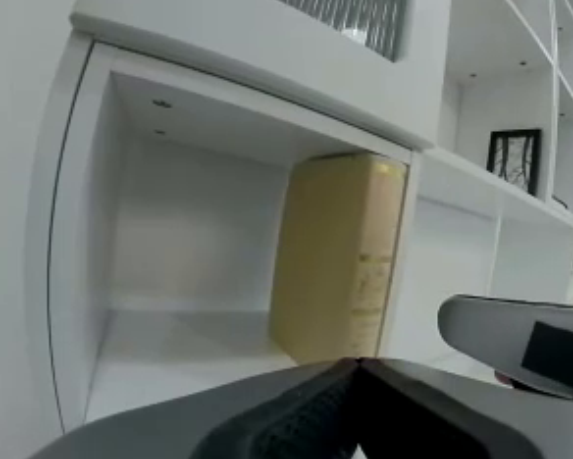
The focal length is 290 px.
The image puts point column 350, row 91 at a depth of 21.0 centimetres.
The camera's distance to point column 572, row 101 comes out to 47.9 centimetres.
In this photo, of point column 493, row 201 and point column 460, row 232, the one closer to the camera is point column 493, row 201.
